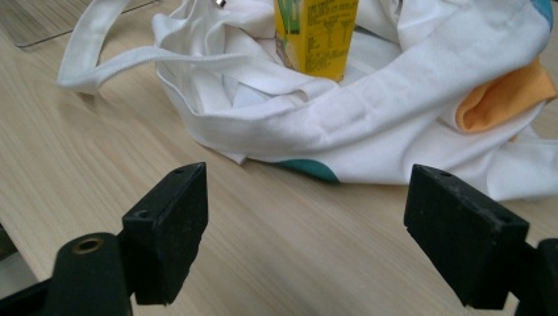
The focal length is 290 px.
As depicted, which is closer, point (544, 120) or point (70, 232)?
point (70, 232)

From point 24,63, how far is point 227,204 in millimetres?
238

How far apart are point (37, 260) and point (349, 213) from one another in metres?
0.181

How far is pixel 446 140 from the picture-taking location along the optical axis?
182 millimetres

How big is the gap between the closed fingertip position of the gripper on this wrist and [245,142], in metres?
0.068

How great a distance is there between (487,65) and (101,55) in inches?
12.06

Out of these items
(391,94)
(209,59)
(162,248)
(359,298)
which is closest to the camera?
(162,248)

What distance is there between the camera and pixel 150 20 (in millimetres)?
306

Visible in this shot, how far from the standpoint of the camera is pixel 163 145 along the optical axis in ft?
0.681

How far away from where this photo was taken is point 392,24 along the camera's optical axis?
0.867 ft

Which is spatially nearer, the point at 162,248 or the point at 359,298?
the point at 162,248

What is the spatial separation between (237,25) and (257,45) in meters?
0.024

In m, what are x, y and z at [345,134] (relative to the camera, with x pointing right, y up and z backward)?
(0.041, 0.014, -0.174)

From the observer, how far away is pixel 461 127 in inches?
7.08

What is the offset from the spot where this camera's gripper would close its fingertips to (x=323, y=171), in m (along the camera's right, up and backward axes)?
(0.019, -0.002, -0.066)

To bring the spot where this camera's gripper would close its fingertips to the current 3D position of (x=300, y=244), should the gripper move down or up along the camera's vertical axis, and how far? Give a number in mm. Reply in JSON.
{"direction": "down", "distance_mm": 44}

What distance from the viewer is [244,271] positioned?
0.158 meters

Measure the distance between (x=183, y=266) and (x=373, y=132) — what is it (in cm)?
13.5

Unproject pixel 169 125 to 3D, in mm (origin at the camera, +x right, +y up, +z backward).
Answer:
(-84, 25, -219)

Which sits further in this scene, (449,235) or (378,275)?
(378,275)

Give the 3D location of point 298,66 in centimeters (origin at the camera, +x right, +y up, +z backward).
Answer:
(1.6, 7.3, -22.9)

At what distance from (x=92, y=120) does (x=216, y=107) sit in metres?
0.100

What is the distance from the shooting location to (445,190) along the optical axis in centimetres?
8.0

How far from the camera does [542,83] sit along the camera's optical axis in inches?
6.63

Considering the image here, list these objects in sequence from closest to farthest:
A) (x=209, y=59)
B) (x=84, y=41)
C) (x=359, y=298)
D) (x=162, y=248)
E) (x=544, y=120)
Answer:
(x=162, y=248) → (x=359, y=298) → (x=209, y=59) → (x=544, y=120) → (x=84, y=41)

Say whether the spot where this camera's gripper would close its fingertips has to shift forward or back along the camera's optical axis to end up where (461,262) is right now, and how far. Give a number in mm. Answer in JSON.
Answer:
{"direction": "back", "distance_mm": 39}

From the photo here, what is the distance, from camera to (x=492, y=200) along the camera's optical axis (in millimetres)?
73
